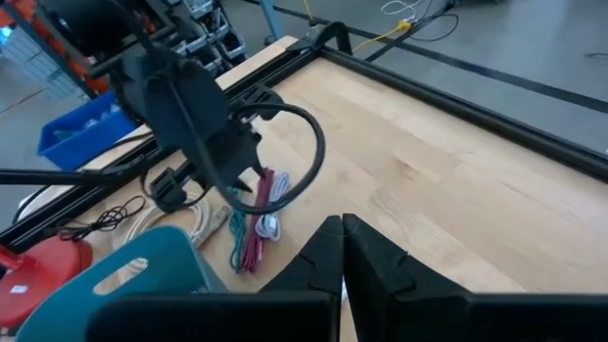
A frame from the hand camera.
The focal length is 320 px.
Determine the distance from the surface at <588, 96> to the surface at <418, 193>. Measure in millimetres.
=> 1622 mm
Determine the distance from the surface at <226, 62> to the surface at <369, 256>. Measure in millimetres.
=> 2395 mm
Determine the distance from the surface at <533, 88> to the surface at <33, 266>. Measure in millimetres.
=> 2011 mm
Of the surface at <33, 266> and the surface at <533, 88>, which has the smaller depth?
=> the surface at <33, 266>
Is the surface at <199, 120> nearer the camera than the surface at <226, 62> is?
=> yes
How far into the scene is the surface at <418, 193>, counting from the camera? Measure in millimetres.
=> 404 mm
